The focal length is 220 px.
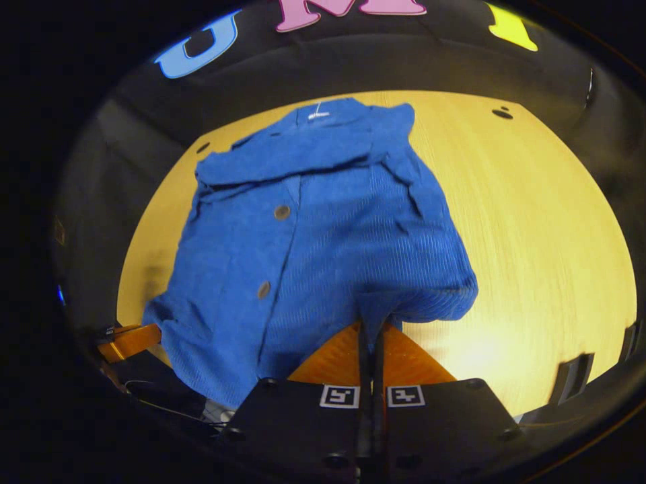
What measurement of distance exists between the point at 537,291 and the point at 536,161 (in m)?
0.26

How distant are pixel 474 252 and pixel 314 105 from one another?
0.51m

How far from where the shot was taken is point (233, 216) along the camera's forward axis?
299 millimetres

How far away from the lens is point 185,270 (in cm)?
27.2

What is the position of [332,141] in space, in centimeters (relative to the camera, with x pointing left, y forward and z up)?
(-0.7, 31.4, 18.4)

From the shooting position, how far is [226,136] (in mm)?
546

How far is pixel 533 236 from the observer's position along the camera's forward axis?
15.9 cm

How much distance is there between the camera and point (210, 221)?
308 mm

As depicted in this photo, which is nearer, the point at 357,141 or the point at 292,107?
the point at 357,141

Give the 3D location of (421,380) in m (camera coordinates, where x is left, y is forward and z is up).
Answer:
(-0.039, 0.068, -0.069)

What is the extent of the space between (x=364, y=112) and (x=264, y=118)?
0.33 meters

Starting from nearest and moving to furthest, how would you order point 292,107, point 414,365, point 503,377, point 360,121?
point 414,365 < point 503,377 < point 360,121 < point 292,107

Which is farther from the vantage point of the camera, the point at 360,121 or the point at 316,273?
the point at 360,121

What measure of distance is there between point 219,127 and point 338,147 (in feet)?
2.02

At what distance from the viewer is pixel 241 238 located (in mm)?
270

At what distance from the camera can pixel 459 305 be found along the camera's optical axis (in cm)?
14.6

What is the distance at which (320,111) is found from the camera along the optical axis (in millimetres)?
429
